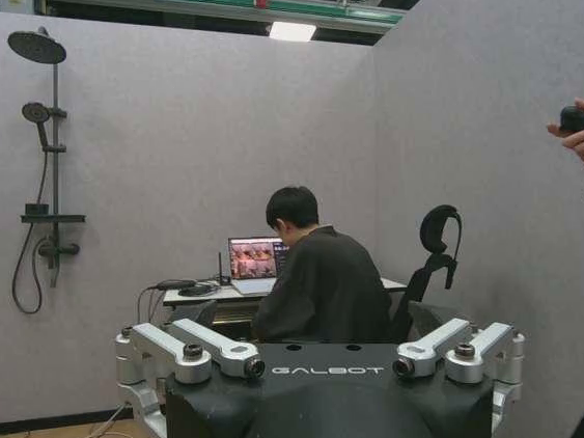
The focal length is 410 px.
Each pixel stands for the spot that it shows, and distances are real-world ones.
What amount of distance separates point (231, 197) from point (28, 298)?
1.206 meters

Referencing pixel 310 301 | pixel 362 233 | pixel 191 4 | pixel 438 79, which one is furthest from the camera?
pixel 191 4

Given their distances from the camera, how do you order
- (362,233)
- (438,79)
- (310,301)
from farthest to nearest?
(362,233)
(438,79)
(310,301)

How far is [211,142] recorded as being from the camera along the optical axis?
2.372 metres

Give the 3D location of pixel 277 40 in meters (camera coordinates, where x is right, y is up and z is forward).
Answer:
(-0.086, 1.069, 2.422)

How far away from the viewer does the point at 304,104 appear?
2.497 metres

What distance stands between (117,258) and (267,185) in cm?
94.0

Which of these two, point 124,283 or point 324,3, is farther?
point 324,3

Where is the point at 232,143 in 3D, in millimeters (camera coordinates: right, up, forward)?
(-347, 445, 2401)

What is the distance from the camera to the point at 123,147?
7.424 ft

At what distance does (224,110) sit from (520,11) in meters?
1.550

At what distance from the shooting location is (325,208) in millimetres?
2509

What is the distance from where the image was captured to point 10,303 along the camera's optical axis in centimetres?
213.5

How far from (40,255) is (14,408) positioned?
81.3 centimetres

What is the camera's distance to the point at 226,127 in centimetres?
239.1

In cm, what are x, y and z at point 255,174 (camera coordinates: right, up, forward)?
(-21.5, 26.4, 243.0)

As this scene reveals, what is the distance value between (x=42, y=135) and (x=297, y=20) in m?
3.029

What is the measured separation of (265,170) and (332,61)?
0.818 m

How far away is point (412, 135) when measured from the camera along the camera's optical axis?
2.150 metres

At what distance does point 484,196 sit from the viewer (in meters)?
1.619

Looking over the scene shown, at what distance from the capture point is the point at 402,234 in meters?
2.266

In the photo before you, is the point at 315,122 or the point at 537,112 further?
the point at 315,122

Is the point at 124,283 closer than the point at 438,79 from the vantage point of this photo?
No
